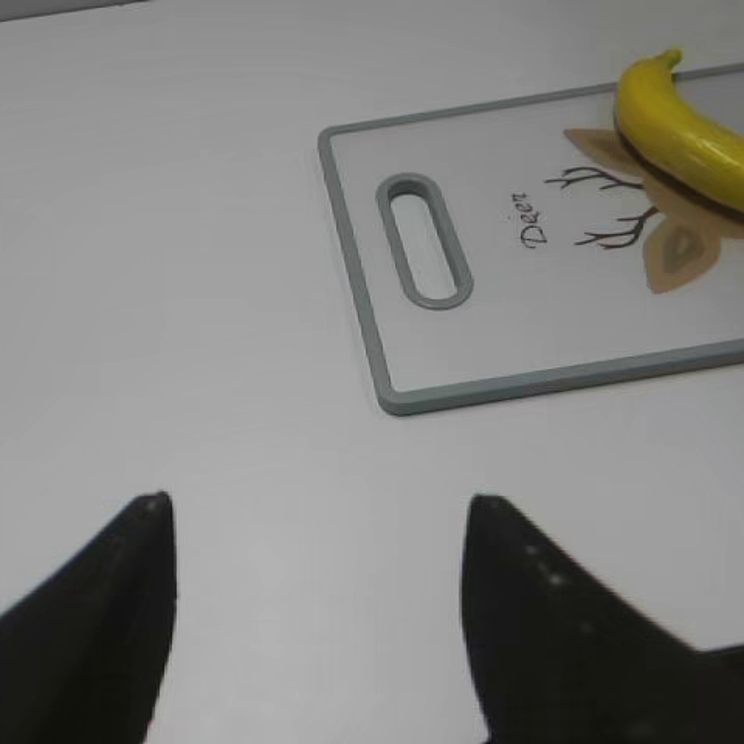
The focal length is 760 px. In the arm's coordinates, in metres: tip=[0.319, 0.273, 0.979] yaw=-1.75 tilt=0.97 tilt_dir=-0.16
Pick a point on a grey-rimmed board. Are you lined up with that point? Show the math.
Grey-rimmed board: at (555, 313)
Spot straight below the gripper: below the image
Offset right in the image ≈ 0.125 m
Offset up in the image ≈ 0.212 m
Image right, in the arm's axes = (cos(yaw), sin(yaw)) = (cos(-1.75), sin(-1.75)) = (-0.178, -0.984)
Image up, in the arm's axes = (-sin(yaw), cos(yaw)) = (0.984, -0.178)
Move = offset right × image right + offset up × image up = 0.125 × (-0.178, -0.984) + 0.212 × (0.984, -0.178) = (0.186, -0.161) m
Target = tip + move = (0.319, 0.273) + (0.186, -0.161) = (0.505, 0.112) m
Length of the move = √(0.186² + (-0.161)²) = 0.246 m
Lined up (within 0.02 m)? 0.246 ≥ 0.02, so no
